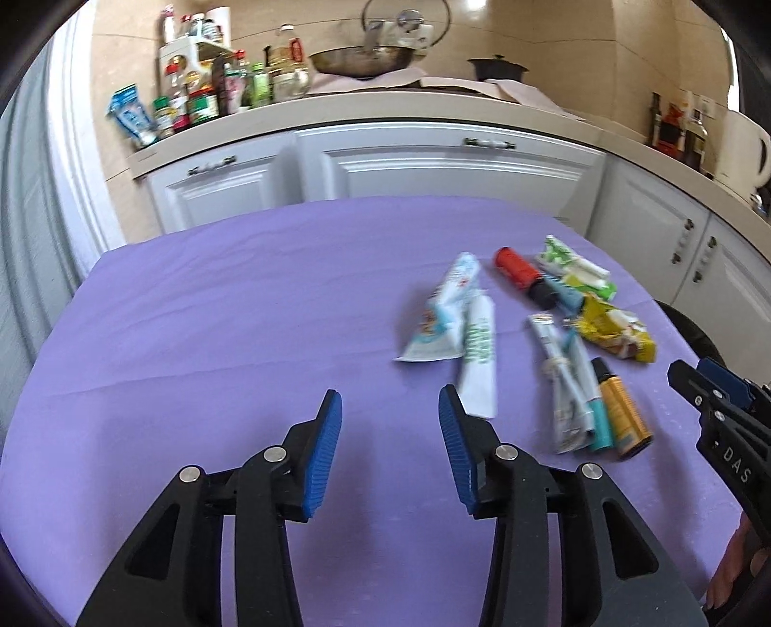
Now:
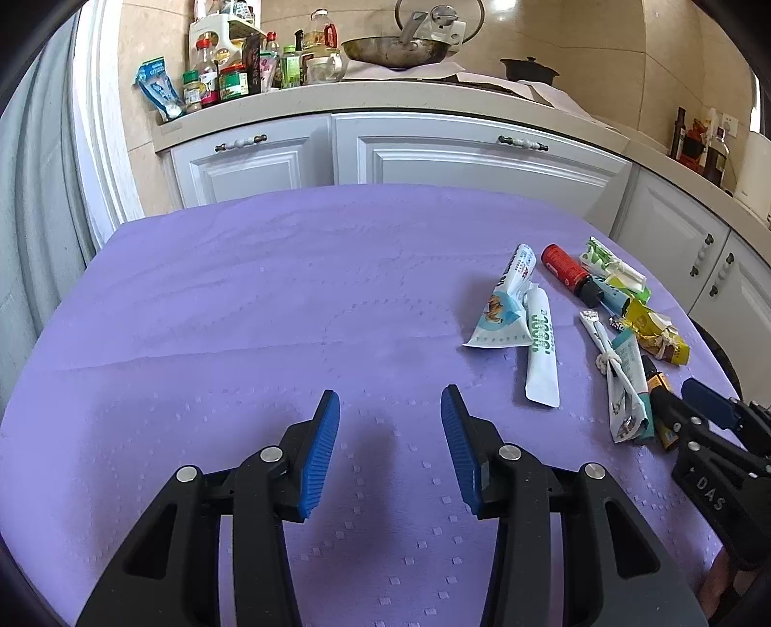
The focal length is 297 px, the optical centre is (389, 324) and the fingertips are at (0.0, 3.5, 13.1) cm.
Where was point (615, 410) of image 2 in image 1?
[561, 418]
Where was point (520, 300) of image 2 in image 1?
[459, 310]
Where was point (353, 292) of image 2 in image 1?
[302, 311]
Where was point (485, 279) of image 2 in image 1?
[427, 290]
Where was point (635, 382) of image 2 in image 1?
[584, 388]
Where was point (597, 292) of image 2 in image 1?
[550, 293]
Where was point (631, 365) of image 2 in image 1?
[579, 370]
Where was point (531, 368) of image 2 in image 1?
[465, 380]
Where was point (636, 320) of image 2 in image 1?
[595, 319]
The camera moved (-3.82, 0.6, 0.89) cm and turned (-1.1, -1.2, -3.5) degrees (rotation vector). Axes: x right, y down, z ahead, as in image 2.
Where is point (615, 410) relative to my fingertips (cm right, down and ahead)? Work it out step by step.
Match in image 1: (561, 418)
Lens distortion: too large to triangulate
Depth ≈ 13.7 cm
Right of the camera ≈ 13.9 cm
Down from the camera ≈ 5.3 cm
From the fingertips = (right, down, depth) − fingertips = (13.9, 5.3, 13.7) − (0.0, 3.5, 13.1) = (13.9, 1.8, 0.6) cm
Is that point where the fingertips would close? no
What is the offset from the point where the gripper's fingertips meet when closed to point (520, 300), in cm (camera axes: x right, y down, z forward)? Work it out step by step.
Match in image 1: (459, 310)
Lens distortion: too large to triangulate
Depth ≈ 18.9 cm
Right of the camera ≈ 9.0 cm
Down from the camera ≈ -1.6 cm
From the fingertips = (right, down, depth) − fingertips = (9.0, -1.6, 18.9) − (0.0, 3.5, 13.1) = (9.0, -5.1, 5.8) cm
Is that point where the fingertips would close? no
